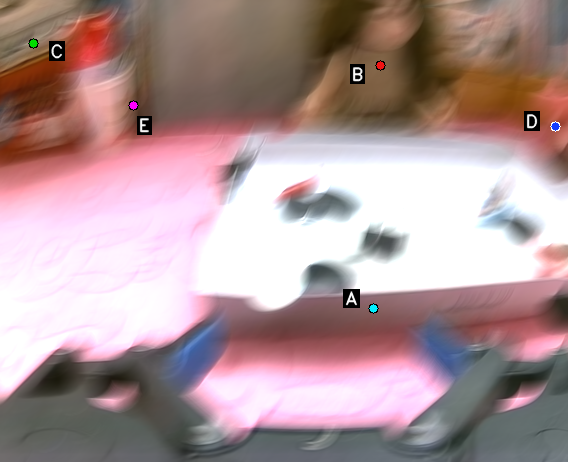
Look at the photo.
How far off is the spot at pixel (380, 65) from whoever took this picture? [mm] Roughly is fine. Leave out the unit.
397
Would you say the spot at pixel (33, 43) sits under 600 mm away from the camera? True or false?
True
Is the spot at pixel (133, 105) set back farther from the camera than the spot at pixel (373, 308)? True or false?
True
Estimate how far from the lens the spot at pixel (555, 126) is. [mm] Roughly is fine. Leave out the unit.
381
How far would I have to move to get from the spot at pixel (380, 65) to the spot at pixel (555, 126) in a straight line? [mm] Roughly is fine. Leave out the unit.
255
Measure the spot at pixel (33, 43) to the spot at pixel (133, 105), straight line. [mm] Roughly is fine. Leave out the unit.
180
